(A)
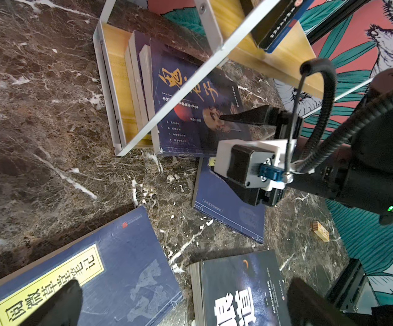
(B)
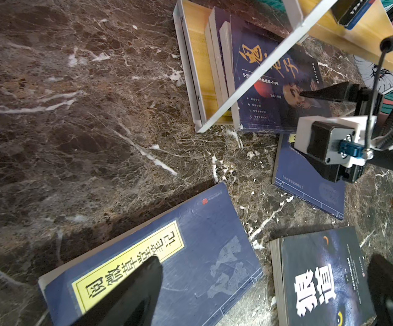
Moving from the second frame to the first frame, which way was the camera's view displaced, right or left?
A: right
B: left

A

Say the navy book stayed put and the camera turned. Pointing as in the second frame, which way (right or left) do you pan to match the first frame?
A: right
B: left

A

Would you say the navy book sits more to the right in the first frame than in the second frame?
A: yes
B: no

B

